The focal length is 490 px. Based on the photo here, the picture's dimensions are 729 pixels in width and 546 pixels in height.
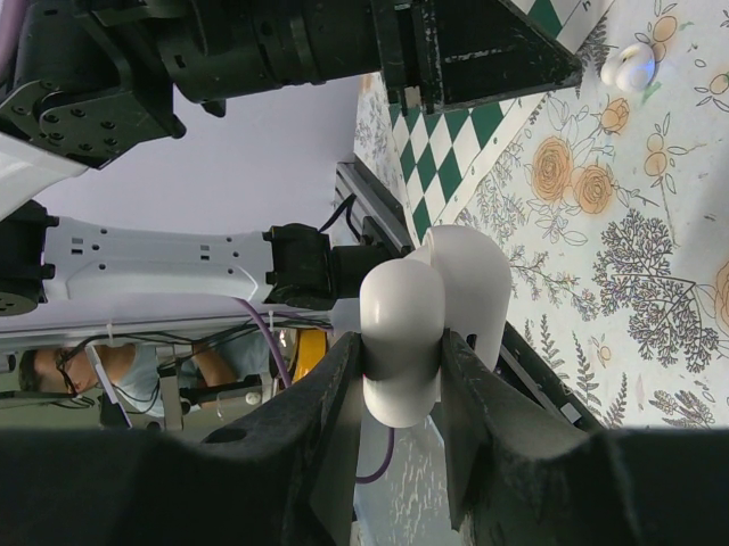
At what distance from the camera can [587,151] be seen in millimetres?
266

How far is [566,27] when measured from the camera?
0.278 m

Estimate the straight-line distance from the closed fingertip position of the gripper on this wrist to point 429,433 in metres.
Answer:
0.379

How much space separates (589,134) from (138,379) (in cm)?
88.2

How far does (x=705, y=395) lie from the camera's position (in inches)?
7.92

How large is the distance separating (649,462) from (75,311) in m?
0.946

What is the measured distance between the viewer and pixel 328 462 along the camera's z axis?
2.98 inches

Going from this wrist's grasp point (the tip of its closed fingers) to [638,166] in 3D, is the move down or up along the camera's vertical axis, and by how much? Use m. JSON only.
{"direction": "up", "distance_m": 0.073}

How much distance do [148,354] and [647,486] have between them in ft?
3.175

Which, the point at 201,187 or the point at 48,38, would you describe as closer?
the point at 48,38

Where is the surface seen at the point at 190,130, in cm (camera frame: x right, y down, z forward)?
(-25.8, -21.3, 75.8)

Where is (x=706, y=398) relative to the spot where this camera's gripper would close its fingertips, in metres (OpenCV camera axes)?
(0.137, 0.035, 0.052)

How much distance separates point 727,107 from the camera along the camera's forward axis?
0.188 meters

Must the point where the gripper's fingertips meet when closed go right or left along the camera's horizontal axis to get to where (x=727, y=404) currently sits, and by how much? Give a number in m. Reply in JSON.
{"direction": "right", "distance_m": 0.140}

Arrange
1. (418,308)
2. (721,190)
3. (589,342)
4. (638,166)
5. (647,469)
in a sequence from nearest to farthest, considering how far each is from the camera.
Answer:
1. (647,469)
2. (418,308)
3. (721,190)
4. (638,166)
5. (589,342)

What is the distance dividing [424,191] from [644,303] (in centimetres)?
28.2

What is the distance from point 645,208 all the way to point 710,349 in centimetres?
7.3

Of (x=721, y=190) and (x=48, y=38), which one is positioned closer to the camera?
(x=721, y=190)

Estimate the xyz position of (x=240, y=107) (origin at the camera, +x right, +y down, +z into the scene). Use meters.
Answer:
(-0.185, -0.251, 0.763)

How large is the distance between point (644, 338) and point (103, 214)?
774 millimetres

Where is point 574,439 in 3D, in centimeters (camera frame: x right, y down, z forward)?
(2.9, 2.3, 6.4)

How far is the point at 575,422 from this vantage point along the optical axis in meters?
0.286

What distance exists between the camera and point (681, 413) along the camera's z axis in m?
0.213

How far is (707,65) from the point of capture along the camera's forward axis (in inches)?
7.68

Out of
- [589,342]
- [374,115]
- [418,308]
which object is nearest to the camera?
[418,308]

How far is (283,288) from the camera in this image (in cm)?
52.0
